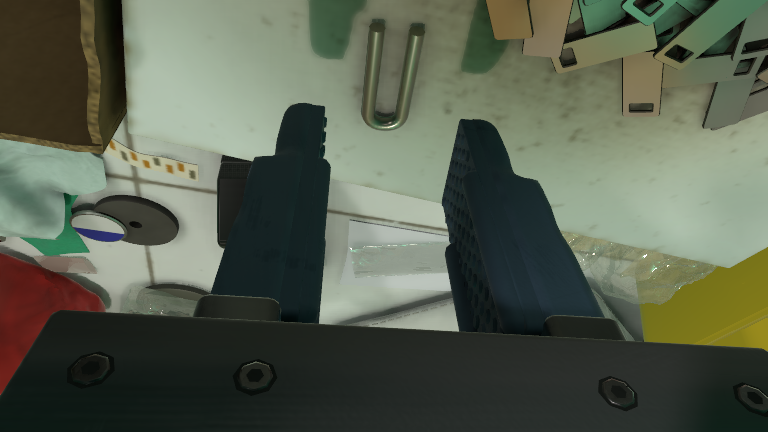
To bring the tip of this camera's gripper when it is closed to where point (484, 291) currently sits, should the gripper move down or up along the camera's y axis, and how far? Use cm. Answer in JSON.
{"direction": "down", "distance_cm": 3.3}

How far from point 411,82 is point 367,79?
1.4 centimetres

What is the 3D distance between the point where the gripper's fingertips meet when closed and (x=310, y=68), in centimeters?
4.6

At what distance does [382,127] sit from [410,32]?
4.0cm

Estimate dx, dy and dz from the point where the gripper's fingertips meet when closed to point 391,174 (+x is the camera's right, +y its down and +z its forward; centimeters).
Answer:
(0.2, 0.0, 6.8)

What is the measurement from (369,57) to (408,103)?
23 millimetres

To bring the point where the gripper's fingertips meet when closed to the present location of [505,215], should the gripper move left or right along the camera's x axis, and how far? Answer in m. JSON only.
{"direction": "right", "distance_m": 0.024}

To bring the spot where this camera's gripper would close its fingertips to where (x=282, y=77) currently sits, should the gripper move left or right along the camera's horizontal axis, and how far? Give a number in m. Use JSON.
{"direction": "left", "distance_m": 0.035}

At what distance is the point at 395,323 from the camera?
0.556m

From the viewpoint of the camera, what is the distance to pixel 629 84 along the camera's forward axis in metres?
0.178

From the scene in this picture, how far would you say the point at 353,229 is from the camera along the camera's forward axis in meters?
0.442

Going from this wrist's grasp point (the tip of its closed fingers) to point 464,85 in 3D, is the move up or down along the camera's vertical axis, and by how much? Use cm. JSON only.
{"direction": "up", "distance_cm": 2.7}

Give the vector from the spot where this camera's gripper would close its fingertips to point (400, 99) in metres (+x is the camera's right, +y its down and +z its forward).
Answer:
(0.005, -0.022, 0.028)

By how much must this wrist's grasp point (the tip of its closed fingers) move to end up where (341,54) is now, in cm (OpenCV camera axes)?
(-1.5, -3.4, 1.8)

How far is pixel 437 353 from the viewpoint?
66mm

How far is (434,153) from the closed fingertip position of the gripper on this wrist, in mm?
60

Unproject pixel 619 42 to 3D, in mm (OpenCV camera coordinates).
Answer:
(71, -52, 160)

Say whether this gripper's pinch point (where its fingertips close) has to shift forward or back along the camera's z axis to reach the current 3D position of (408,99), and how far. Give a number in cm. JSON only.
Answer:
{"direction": "forward", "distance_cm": 2.8}

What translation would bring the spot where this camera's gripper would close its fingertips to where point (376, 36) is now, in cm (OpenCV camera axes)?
(-0.3, -3.6, 0.7)

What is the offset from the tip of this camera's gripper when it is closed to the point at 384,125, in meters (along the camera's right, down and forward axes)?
(-0.001, -0.015, 0.038)
